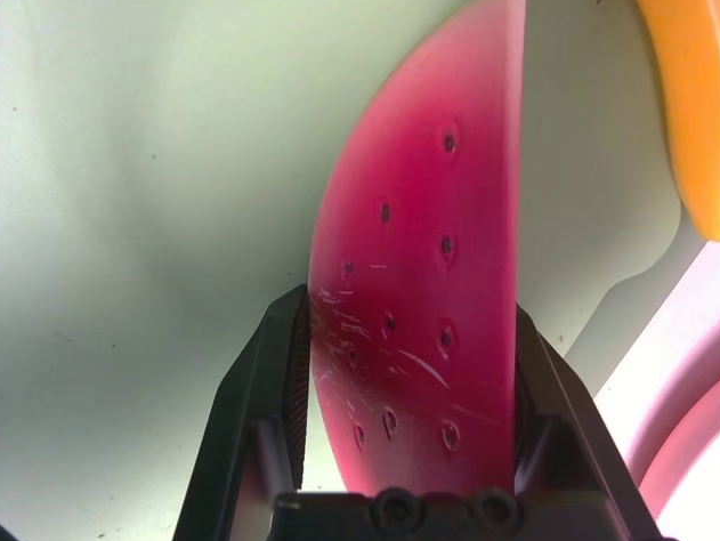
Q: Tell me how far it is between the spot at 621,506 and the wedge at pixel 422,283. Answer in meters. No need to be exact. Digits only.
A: 0.05
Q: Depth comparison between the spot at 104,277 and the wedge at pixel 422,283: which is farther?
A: spot at 104,277
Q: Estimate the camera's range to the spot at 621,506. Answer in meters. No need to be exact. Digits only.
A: 0.07
